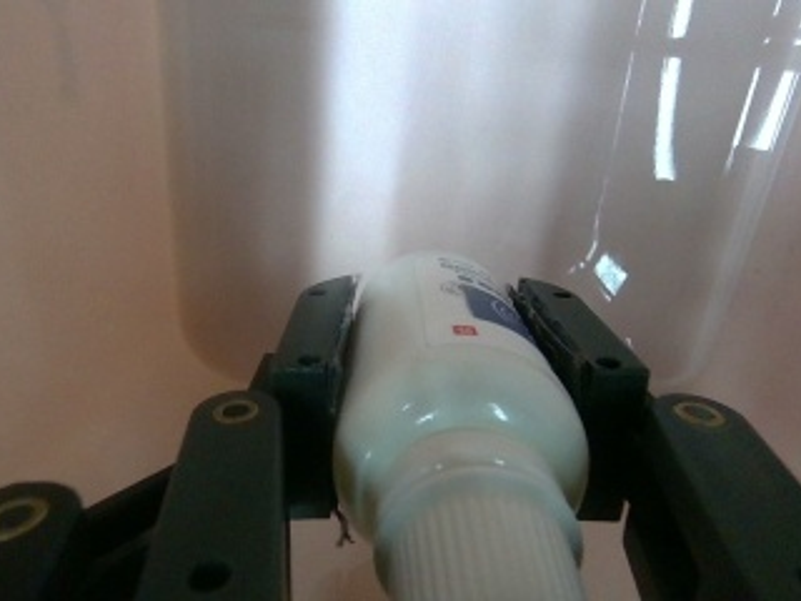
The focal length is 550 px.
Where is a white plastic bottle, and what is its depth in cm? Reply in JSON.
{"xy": [459, 454], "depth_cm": 6.1}
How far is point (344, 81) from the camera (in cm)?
12.5
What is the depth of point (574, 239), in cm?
13.7
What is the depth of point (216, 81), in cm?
12.5
